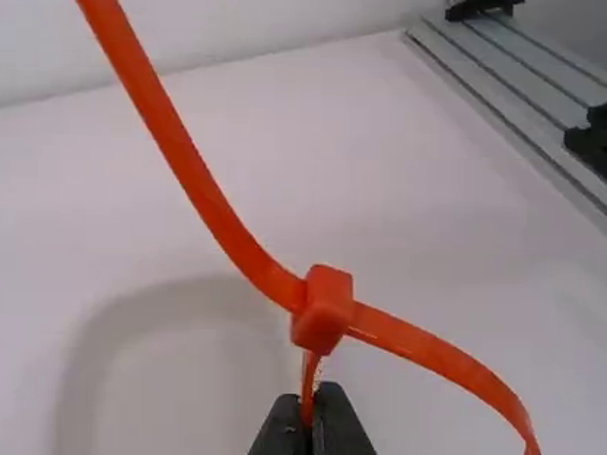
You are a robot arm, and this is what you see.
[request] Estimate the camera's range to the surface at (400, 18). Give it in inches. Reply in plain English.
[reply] Somewhere near 32.8in.
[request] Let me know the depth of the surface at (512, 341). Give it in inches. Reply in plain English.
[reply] Depth: 14.0in.
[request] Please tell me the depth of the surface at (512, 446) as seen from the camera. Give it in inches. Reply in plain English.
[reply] 11.9in, roughly.
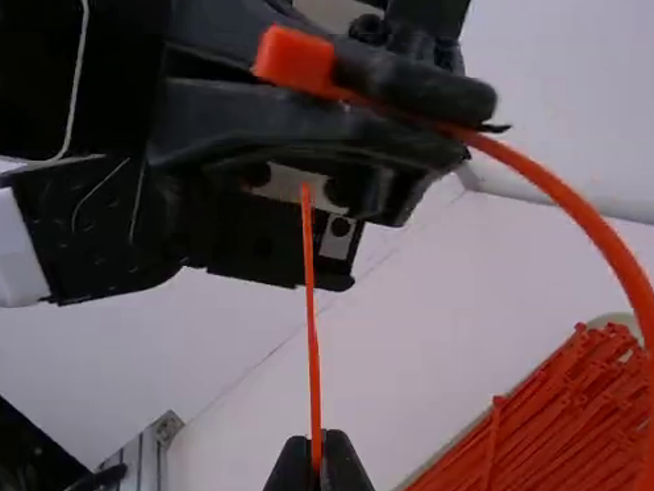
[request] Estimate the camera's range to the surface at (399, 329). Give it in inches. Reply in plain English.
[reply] Somewhere near 27.2in.
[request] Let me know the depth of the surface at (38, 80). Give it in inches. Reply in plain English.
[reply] Depth: 4.5in.
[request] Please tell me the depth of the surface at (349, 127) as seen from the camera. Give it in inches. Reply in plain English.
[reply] 2.5in, roughly.
